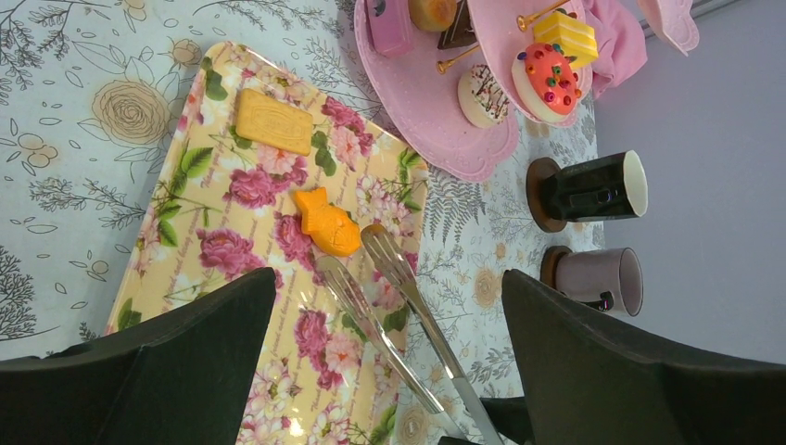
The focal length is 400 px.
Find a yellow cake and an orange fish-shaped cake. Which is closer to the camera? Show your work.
Yellow cake: pixel (566, 35), depth ≈ 35.5 cm
Orange fish-shaped cake: pixel (327, 223), depth ≈ 29.4 cm
Comparison: 29.4 < 35.5
Closer: orange fish-shaped cake
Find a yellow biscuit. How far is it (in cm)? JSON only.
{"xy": [272, 121], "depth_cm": 28.3}
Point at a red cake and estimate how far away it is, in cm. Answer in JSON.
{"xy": [550, 78], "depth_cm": 31.2}
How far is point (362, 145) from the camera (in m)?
0.349
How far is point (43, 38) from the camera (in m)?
0.211
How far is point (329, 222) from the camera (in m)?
0.295
